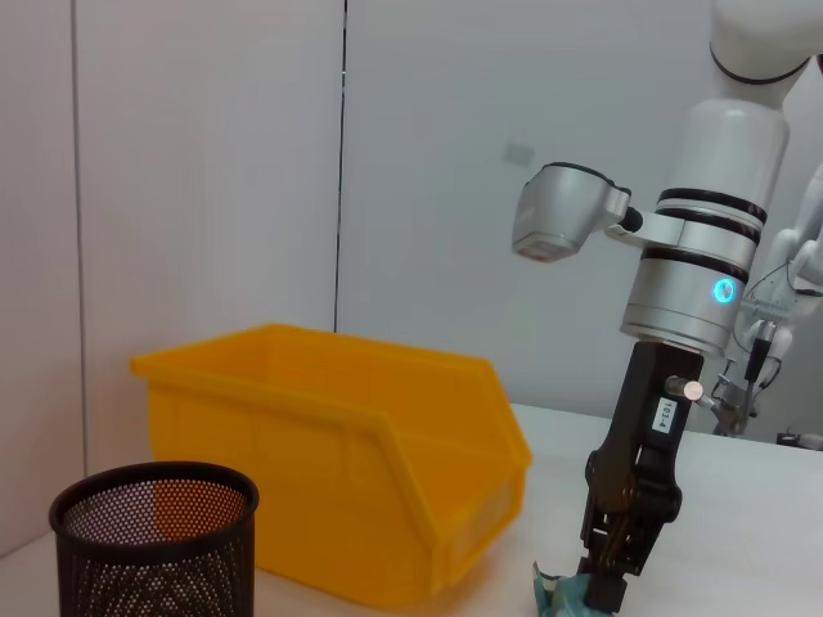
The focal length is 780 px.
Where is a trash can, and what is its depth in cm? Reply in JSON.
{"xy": [157, 566], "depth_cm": 29.2}
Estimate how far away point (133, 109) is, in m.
0.537
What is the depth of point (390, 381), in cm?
54.2
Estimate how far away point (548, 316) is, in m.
0.819
